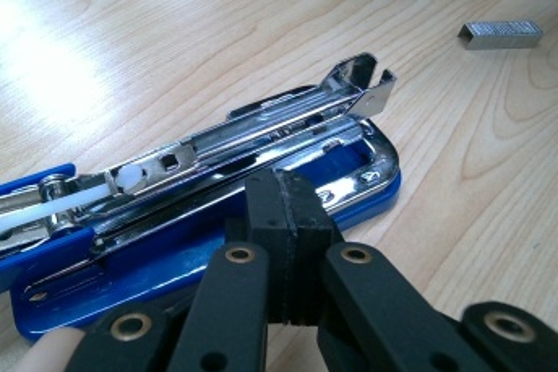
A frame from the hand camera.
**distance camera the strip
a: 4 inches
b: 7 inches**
b: 7 inches

